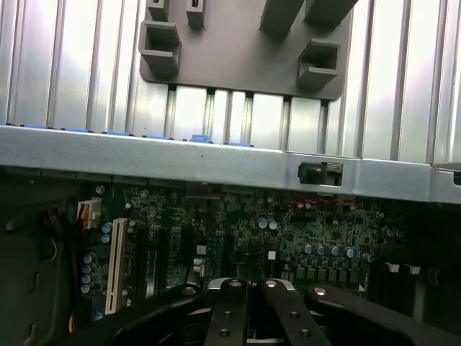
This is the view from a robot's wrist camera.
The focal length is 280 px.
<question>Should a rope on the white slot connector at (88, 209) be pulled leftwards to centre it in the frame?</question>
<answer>No.</answer>
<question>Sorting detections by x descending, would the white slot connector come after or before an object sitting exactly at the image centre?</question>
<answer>After.</answer>
